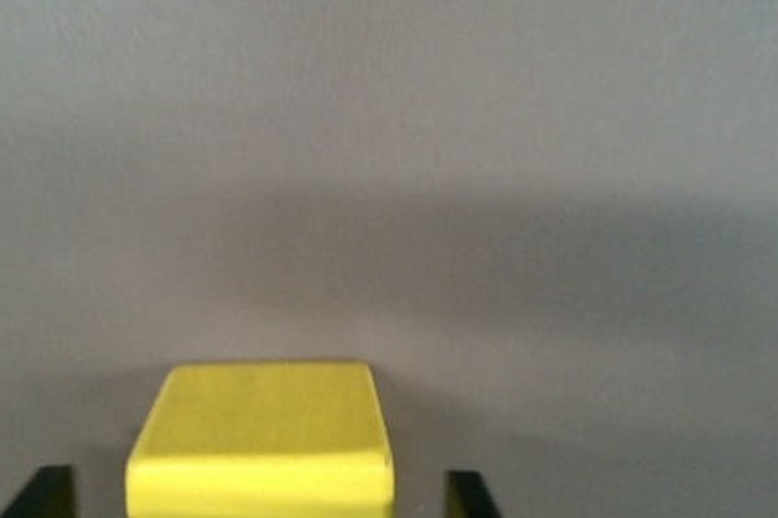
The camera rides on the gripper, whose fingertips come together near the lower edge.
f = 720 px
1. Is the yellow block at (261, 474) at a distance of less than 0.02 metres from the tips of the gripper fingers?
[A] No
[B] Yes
A
